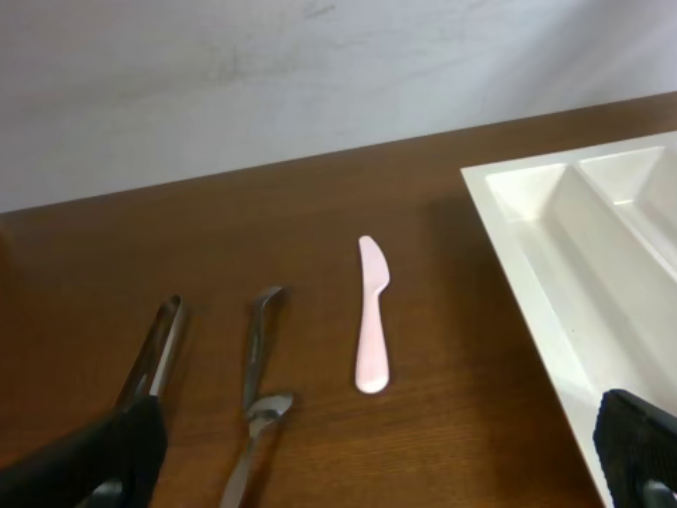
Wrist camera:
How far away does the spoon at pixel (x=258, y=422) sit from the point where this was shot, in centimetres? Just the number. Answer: 29.1
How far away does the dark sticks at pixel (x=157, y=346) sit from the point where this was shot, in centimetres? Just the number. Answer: 37.0
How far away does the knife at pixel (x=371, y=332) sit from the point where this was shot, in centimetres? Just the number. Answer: 33.1
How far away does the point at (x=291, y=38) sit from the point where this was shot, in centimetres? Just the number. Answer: 53.8
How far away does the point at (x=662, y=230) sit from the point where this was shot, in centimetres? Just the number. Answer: 35.0
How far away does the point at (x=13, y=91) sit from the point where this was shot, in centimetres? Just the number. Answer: 58.9
